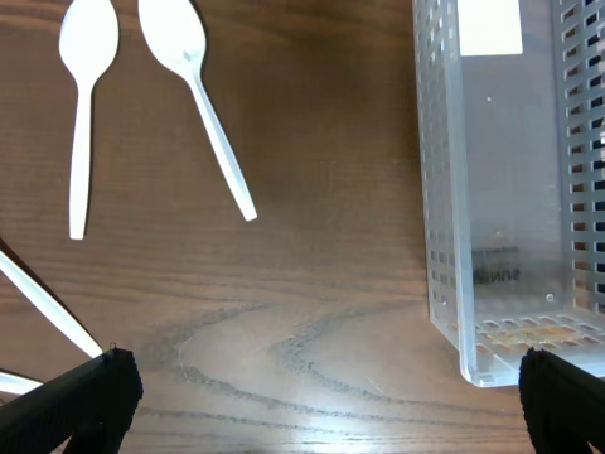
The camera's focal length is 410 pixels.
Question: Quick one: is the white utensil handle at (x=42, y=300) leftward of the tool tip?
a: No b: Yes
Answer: b

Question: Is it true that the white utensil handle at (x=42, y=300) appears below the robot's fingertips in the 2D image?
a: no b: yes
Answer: a

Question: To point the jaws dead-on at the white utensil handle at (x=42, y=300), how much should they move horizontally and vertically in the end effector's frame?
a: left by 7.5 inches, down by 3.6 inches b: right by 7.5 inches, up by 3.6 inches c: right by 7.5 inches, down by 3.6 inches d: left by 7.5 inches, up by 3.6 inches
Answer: a

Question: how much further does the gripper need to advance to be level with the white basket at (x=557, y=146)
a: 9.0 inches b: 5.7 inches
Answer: a

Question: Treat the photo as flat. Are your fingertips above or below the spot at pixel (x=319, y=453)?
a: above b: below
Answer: a

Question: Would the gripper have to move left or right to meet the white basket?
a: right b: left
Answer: a

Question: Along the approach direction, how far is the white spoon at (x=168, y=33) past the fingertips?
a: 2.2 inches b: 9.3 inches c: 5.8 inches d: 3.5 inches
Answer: b

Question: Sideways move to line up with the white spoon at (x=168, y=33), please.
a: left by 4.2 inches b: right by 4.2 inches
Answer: a

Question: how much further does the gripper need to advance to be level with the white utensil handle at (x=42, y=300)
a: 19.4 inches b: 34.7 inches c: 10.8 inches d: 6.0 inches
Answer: d

